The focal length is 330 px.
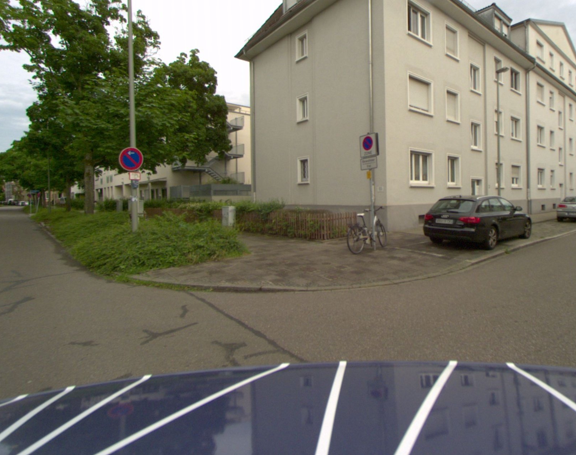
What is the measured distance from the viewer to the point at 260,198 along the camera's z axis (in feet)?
64.7

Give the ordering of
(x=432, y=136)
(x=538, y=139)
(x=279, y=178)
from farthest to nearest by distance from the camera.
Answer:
(x=538, y=139), (x=279, y=178), (x=432, y=136)

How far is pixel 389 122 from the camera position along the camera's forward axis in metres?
11.5

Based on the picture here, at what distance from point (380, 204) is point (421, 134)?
3.68m

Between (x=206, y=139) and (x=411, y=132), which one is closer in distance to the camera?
(x=411, y=132)

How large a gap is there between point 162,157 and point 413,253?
31.0ft

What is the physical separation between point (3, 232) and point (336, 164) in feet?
62.6

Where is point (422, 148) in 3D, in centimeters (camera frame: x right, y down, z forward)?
(565, -329, 1266)

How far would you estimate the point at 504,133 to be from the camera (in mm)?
16994

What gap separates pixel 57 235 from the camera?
53.3 ft

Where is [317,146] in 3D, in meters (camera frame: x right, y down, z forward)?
(1.44, -3.74, 14.79)

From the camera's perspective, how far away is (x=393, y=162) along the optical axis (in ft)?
38.4

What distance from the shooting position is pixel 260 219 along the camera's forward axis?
12757mm

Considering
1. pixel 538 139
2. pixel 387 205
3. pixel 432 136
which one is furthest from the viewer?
pixel 538 139

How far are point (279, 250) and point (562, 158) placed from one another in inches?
1097

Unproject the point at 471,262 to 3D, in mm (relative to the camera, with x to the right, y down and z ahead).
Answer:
(4467, 863, 7379)

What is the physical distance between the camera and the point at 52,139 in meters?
27.9

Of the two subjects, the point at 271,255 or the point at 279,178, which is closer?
the point at 271,255

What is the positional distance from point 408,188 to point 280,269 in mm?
7272

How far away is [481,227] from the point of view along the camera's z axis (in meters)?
7.40

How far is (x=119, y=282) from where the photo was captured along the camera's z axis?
726 centimetres

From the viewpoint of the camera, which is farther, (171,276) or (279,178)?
(279,178)

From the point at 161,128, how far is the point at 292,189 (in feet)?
22.4
